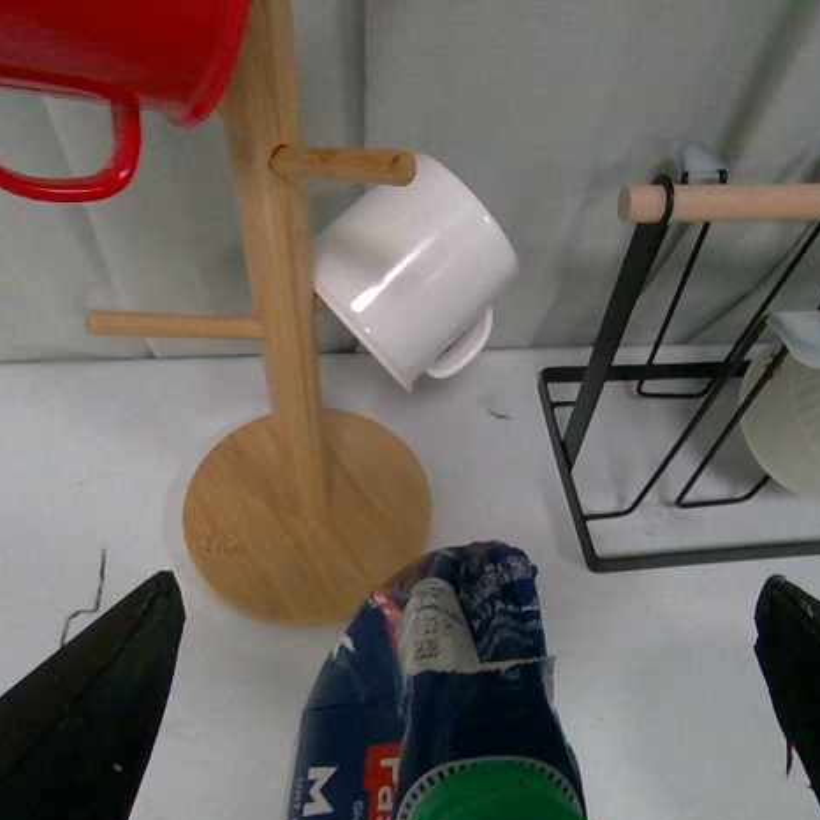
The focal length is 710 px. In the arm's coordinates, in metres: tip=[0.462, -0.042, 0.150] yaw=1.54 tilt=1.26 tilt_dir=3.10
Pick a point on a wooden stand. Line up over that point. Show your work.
Wooden stand: at (308, 505)
Where the gripper would land: (438, 646)
Gap right in the picture ≈ -0.040 m
Gap up in the picture ≈ 0.150 m
Picture right, in the arm's axes = (cos(yaw), sin(yaw)) = (cos(1.54), sin(1.54)) = (0.031, 1.000)
Picture up, in the arm's axes = (-sin(yaw), cos(yaw)) = (-1.000, 0.031)
Move = gap right × picture right + gap up × picture up = -0.040 × (0.031, 1.000) + 0.150 × (-1.000, 0.031) = (-0.151, -0.035) m
Target = tip + move = (0.462, -0.042) + (-0.151, -0.035) = (0.311, -0.077) m
Distance to move = √((-0.151)² + (-0.035)²) = 0.155 m
Lined up before moving (within 0.02 m)? 0.155 ≥ 0.02, so no
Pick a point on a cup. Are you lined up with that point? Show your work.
Cup: at (414, 264)
Where the gripper would land: (438, 646)
Gap right in the picture ≈ 0.001 m
Gap up in the picture ≈ 0.161 m
Picture right, in the arm's axes = (cos(yaw), sin(yaw)) = (cos(1.54), sin(1.54)) = (0.031, 1.000)
Picture up, in the arm's axes = (-sin(yaw), cos(yaw)) = (-1.000, 0.031)
Move = gap right × picture right + gap up × picture up = 0.001 × (0.031, 1.000) + 0.161 × (-1.000, 0.031) = (-0.161, 0.006) m
Target = tip + move = (0.462, -0.042) + (-0.161, 0.006) = (0.301, -0.036) m
Distance to move = √((-0.161)² + 0.006²) = 0.161 m
Lined up (within 0.02 m)? 0.161 ≥ 0.02, so no
